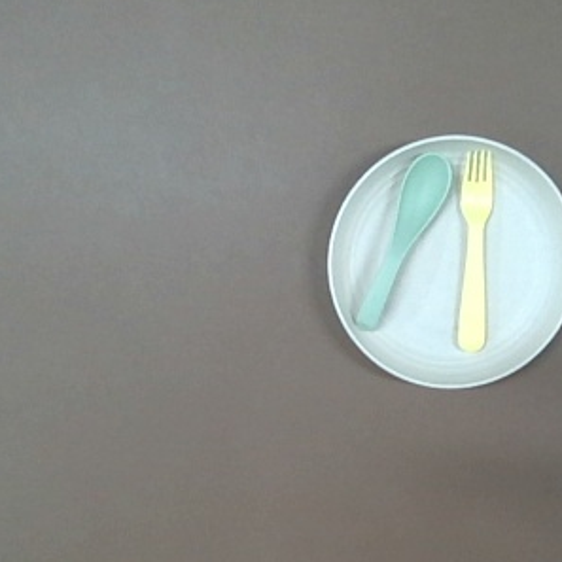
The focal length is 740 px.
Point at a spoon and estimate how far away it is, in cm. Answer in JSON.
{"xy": [428, 176], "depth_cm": 58.0}
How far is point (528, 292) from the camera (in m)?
0.608
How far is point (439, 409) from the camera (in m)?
0.632
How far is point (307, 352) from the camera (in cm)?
62.5
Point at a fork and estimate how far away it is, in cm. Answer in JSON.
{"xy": [479, 161], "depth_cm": 58.3}
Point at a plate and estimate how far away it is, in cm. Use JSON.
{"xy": [530, 231], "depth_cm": 59.8}
